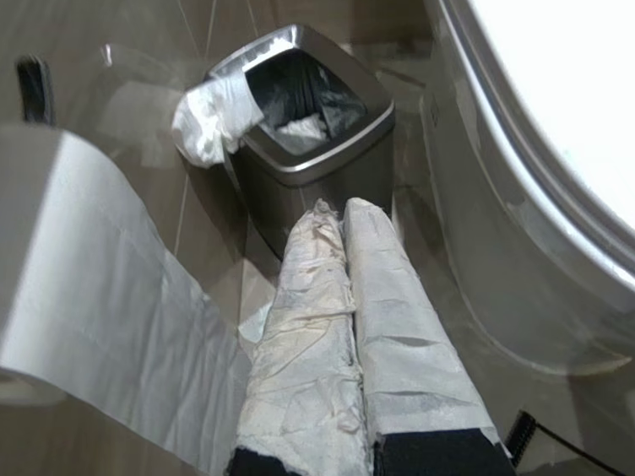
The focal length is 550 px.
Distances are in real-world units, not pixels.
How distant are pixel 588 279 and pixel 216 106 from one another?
0.441 meters

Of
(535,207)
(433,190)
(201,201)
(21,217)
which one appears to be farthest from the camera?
(433,190)

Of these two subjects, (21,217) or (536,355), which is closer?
(21,217)

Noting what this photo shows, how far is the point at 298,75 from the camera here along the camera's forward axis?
0.760 meters

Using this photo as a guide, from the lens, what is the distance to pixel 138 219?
9.92 inches

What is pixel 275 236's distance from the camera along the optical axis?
792 millimetres

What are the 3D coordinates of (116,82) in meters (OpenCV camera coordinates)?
(-0.177, -0.137, 0.475)

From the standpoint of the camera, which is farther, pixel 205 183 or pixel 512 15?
pixel 205 183

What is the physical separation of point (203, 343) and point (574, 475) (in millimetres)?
536

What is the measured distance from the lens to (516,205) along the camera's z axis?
1.526ft

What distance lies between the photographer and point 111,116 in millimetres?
463

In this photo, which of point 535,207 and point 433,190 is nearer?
point 535,207

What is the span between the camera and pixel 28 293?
0.185 m

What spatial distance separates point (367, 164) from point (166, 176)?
0.770ft

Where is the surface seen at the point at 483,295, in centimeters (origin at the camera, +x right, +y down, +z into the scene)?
(22.2, 7.8, 75.3)

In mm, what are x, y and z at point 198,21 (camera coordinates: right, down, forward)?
(-159, -286, 725)

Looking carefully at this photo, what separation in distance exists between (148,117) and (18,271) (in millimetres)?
384

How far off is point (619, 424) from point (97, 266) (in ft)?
2.263

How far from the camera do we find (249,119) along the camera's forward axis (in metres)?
0.633

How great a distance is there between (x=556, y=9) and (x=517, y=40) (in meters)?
0.045

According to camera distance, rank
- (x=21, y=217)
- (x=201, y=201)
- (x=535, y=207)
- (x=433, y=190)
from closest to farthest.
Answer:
(x=21, y=217), (x=535, y=207), (x=201, y=201), (x=433, y=190)

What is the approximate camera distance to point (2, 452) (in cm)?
29.1

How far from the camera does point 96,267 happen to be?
219 mm
